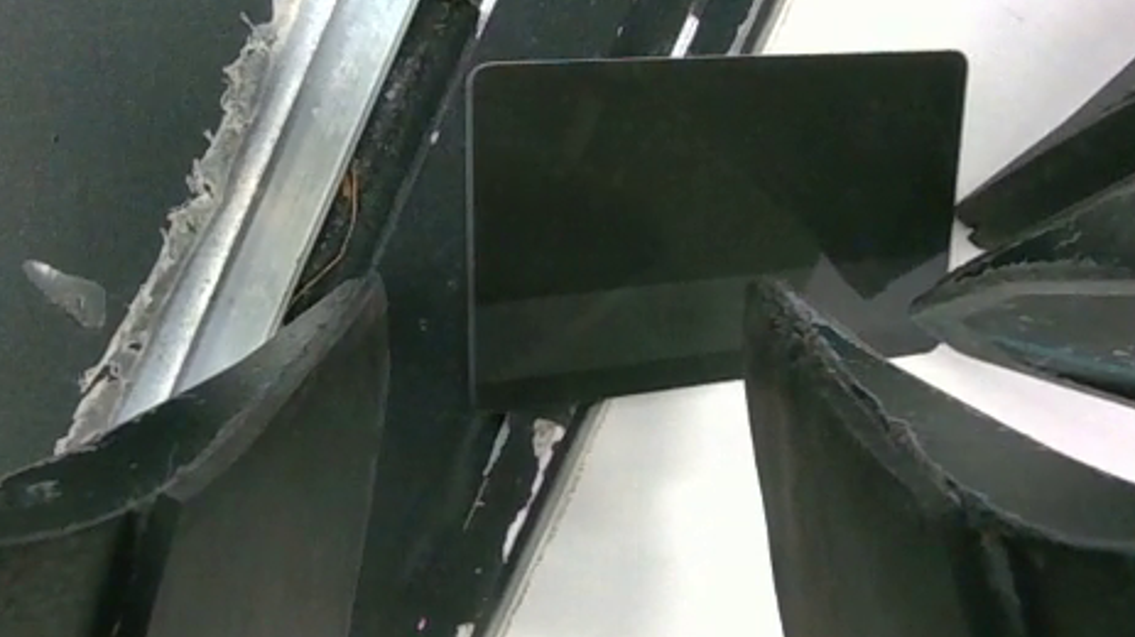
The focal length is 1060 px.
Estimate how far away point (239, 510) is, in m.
0.084
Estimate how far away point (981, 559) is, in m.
0.063
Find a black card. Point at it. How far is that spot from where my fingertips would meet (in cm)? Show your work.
Where the fingertips would meet: at (561, 297), depth ≈ 15.0 cm
Black card: at (682, 180), depth ≈ 16.5 cm
Ahead = object depth − fingertip depth = 16.5 − 15.0 = 1.5 cm
Right of the fingertips ≈ 1.9 cm
Down from the fingertips ≈ -1.6 cm
Straight-line distance = √(ahead² + right² + down²) = √(1.5² + 1.9² + (-1.6)²) = 2.9 cm
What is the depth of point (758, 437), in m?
0.136
